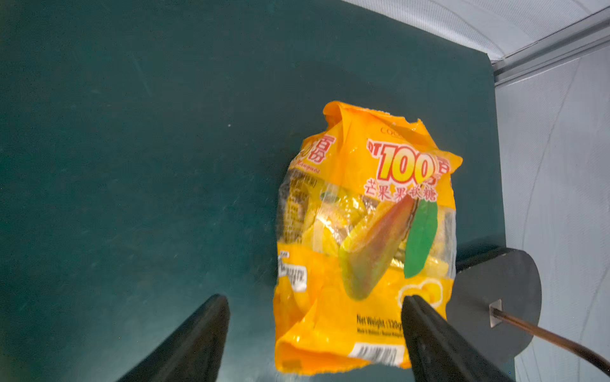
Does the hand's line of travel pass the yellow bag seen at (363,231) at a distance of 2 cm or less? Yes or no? no
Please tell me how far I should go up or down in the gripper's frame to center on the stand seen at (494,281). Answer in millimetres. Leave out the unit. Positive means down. 120
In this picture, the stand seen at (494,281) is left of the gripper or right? right
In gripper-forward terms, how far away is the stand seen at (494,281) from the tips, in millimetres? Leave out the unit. 120
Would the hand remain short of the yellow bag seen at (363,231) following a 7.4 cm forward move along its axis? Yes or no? no
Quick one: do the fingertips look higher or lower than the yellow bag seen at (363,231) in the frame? lower
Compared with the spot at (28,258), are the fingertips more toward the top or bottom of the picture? bottom
